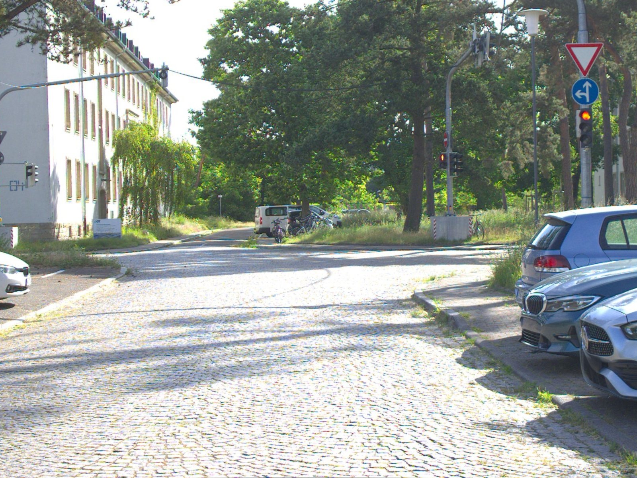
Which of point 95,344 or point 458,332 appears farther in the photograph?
point 458,332

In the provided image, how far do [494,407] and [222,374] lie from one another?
2.85 meters

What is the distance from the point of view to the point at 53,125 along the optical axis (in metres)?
62.7

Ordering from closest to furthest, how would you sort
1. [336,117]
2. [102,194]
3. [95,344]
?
[95,344]
[336,117]
[102,194]

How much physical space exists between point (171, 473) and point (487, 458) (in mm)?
1946

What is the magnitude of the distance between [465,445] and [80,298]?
673 inches

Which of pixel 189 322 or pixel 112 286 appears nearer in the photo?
pixel 189 322

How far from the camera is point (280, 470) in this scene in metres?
7.89

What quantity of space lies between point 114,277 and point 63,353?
1634cm

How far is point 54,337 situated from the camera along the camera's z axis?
1694 centimetres

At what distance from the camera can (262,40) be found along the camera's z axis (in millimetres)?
71701

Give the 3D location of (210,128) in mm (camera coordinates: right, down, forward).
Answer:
(-5594, -5672, 70659)

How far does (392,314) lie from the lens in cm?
1970

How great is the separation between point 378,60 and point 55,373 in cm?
4317

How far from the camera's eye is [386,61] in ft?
191

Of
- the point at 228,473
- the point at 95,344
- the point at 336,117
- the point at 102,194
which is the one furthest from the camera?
the point at 102,194

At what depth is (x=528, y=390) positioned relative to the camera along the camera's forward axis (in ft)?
39.0

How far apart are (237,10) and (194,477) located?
65.7 m

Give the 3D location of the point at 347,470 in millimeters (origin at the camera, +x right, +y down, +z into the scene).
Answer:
(166, 1327, 7888)

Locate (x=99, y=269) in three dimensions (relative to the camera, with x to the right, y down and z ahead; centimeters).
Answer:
(-541, 75, 3367)

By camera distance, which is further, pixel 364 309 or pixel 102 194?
pixel 102 194

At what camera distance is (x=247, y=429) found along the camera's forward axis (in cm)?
935

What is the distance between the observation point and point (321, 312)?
20.0m
